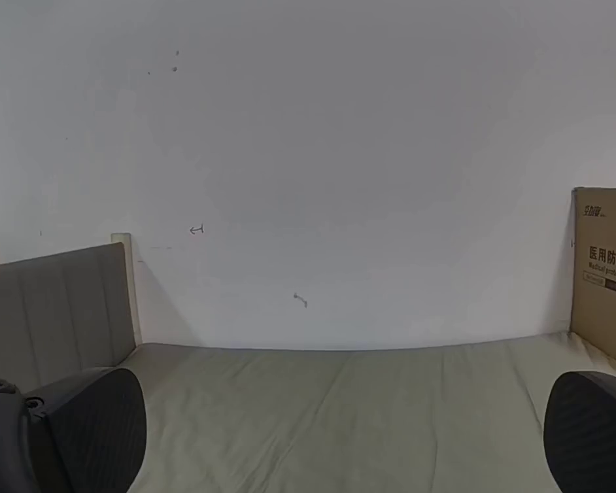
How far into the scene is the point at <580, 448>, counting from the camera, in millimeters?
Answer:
65 millimeters from the camera.
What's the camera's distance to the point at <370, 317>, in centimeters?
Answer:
Looks like 115.9 centimeters.
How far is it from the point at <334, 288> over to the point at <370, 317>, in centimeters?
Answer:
About 14.9 centimeters.
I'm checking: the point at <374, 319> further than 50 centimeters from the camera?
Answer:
yes
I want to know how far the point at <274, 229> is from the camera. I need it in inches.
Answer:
It's roughly 45.6 inches from the lens.
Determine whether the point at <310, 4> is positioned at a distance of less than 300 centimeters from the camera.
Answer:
yes
